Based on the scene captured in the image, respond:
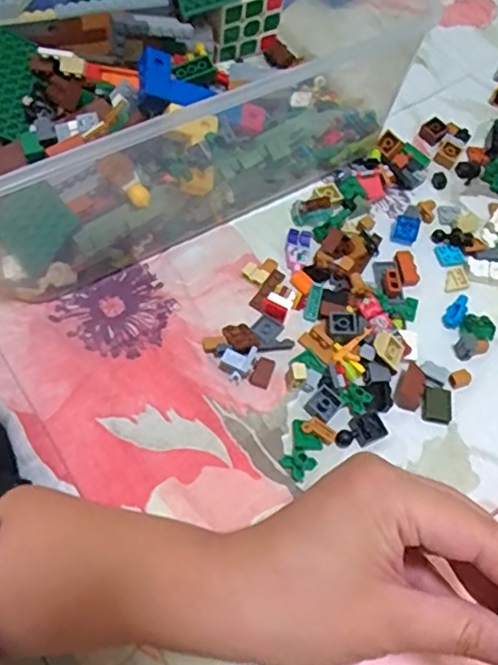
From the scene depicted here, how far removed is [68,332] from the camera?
367 mm

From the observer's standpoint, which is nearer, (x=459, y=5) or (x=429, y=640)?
(x=429, y=640)

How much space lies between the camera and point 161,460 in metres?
0.33

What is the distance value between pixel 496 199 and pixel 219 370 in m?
0.25

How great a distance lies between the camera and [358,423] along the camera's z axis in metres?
0.34

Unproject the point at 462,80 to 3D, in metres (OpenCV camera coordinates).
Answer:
(0.179, -0.211, 0.497)

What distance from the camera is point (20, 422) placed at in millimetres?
343

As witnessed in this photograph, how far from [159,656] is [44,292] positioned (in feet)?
0.70

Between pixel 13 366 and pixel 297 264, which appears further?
pixel 297 264

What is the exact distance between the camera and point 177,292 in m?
0.38

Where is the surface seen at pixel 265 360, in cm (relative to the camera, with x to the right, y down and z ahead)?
(1.0, 1.6, 36.1)

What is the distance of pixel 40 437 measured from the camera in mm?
337

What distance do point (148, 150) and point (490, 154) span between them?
0.862 ft

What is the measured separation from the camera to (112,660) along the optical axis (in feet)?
1.01

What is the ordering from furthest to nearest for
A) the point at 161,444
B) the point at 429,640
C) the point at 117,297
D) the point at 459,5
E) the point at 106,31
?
the point at 459,5, the point at 106,31, the point at 117,297, the point at 161,444, the point at 429,640

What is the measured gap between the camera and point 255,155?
40.9cm

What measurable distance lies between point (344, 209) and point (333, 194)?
16 millimetres

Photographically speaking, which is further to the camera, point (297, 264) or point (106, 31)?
point (106, 31)

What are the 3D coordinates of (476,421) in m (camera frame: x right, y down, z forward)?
(0.132, 0.051, 0.356)

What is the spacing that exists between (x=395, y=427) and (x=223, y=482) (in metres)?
0.10

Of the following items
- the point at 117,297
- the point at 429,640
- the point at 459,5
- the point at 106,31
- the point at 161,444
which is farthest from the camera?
the point at 459,5

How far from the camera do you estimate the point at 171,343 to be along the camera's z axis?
0.36 metres

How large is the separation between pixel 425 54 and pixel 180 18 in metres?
0.21
